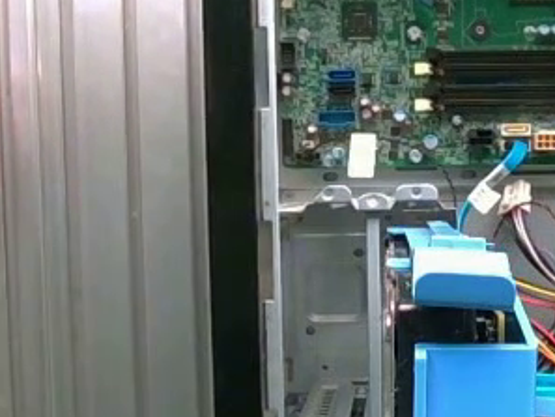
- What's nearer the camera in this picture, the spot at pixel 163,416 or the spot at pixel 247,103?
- The spot at pixel 247,103.
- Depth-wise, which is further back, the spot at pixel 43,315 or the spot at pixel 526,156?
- The spot at pixel 43,315.
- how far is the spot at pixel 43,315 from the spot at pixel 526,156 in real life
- Approx. 0.316 metres.
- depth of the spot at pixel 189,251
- Approx. 0.476 metres.
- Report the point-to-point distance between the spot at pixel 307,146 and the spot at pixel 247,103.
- Approx. 0.152 metres.
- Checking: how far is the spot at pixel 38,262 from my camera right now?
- Approx. 0.492 metres.
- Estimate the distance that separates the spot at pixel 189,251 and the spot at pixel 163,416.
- Approx. 0.106 metres.
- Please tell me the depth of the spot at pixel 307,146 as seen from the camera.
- Approx. 0.439 metres.
